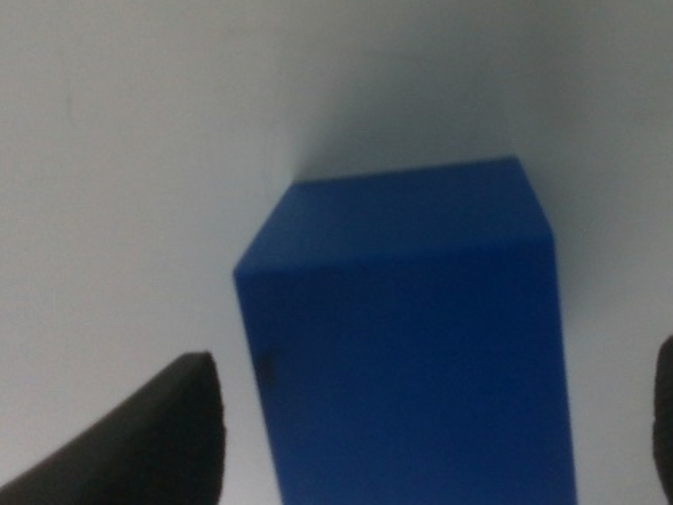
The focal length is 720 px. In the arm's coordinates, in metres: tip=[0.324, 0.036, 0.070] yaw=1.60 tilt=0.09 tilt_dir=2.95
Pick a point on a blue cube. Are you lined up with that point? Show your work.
Blue cube: at (407, 328)
Where the gripper would land: (441, 391)
Offset right in the image ≈ -0.005 m
Offset up in the image ≈ 0.011 m
Image right, in the arm's axes = (cos(yaw), sin(yaw)) = (cos(1.60), sin(1.60)) = (-0.029, 1.000)
Image up, in the arm's axes = (-sin(yaw), cos(yaw)) = (-1.000, -0.029)
Move = offset right · image right + offset up · image up = -0.005 · (-0.029, 1.000) + 0.011 · (-1.000, -0.029) = (-0.011, -0.005) m
Goal = tip + move = (0.324, 0.036) + (-0.011, -0.005) = (0.313, 0.031) m
Length of the move = √((-0.011)² + (-0.005)²) = 0.012 m
Lined up (within 0.02 m)? 0.012 < 0.02, so yes
